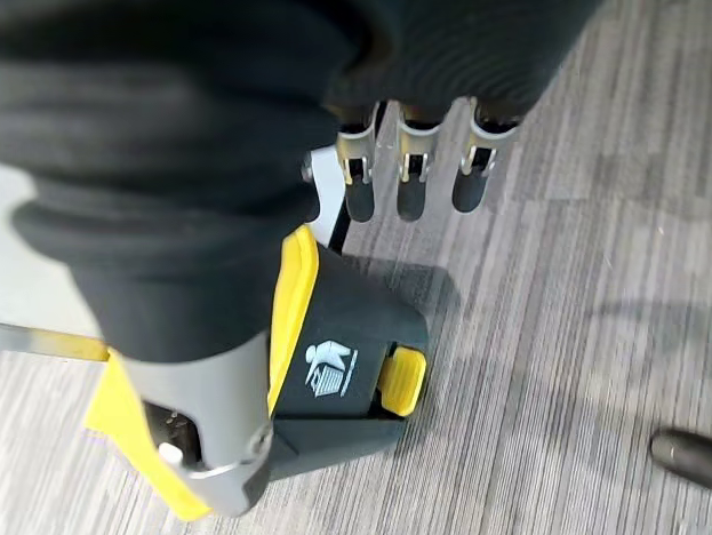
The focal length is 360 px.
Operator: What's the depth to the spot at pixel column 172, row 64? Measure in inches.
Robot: Approximately 1.6 in.
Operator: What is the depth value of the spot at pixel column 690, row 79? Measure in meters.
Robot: Approximately 0.613 m.
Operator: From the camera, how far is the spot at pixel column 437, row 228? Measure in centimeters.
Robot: Approximately 74.7 cm.
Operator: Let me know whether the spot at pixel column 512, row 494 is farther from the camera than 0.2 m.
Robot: Yes.
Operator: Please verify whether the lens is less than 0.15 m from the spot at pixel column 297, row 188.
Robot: Yes.
